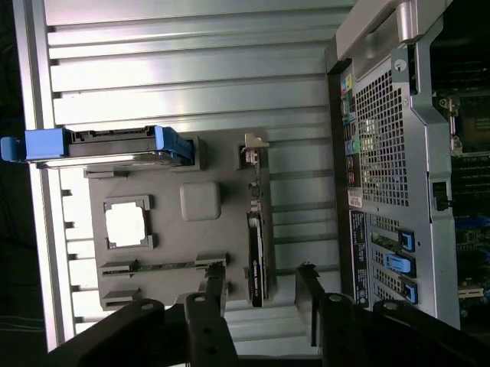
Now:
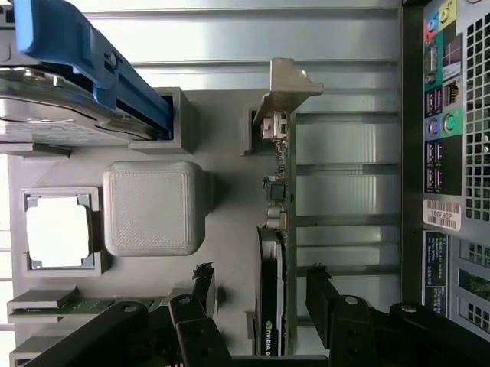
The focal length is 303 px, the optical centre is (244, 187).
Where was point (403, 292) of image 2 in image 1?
[340, 249]
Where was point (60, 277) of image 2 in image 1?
[125, 253]
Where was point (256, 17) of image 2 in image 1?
[239, 83]
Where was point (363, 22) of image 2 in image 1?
[306, 82]
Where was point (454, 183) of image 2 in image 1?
[358, 180]
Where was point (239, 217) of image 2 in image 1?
[236, 208]
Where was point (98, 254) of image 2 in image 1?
[150, 236]
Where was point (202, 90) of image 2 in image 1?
[208, 131]
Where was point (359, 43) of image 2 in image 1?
[304, 96]
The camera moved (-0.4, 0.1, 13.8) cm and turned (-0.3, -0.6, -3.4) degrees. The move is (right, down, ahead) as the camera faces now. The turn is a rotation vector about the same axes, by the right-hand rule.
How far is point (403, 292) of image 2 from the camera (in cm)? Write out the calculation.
In image 1: (340, 249)
Lens distortion: small
With the camera's turn undone = (340, 249) rotated by (0.3, 0.6, 3.4) degrees = (340, 253)
Shift in x = 340 − 403 = -63 px
Pixels from centre = 340 − 244 = 96 px
Depth = (focal length × move right − pixels from centre × move ahead) ÷ shift = (303 × (-0.4) − 96 × 13.8) ÷ (-63) = (-121.2 − 1324.8) ÷ (-63) = -1446 ÷ (-63) = 23.0 cm
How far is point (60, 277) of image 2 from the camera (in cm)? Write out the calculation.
In image 1: (125, 253)
Lens distortion: small
With the camera's turn undone = (125, 253) rotated by (0.3, 0.6, 3.4) degrees = (125, 244)
Shift in x = 125 − 60 = 65 px
Pixels from centre = 125 − 244 = -119 px
Depth = (focal length × move right − pixels from centre × move ahead) ÷ shift = (303 × (-0.4) − (-119) × 13.8) ÷ 65 = (-121.2 − (-1642.2)) ÷ 65 = 1521 ÷ 65 = 23.4 cm
